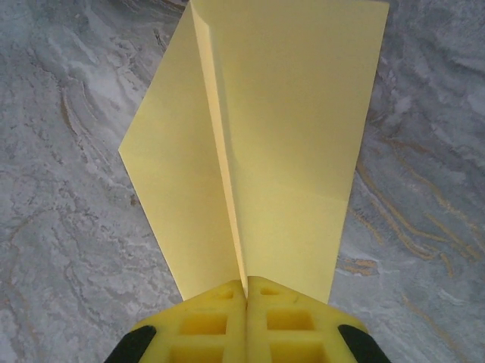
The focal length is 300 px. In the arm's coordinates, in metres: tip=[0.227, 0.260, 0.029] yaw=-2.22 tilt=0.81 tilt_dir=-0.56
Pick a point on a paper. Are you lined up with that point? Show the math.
Paper: pixel (241, 144)
Going straight down, the gripper lands at: (250, 293)
Gap right in the image ≈ -0.003 m
Gap up in the image ≈ 0.058 m
Image right, in the arm's axes = (cos(yaw), sin(yaw)) = (cos(-2.22), sin(-2.22)) = (-0.605, -0.797)
Image up, in the arm's axes = (-sin(yaw), cos(yaw)) = (0.797, -0.605)
Move = gap right × image right + gap up × image up = -0.003 × (-0.605, -0.797) + 0.058 × (0.797, -0.605) = (0.048, -0.033) m
New position = tip + move = (0.227, 0.260) + (0.048, -0.033) = (0.275, 0.227) m
Distance to move = √(0.048² + (-0.033)²) = 0.058 m
Lined up (within 0.02 m)? 0.058 ≥ 0.02, so no
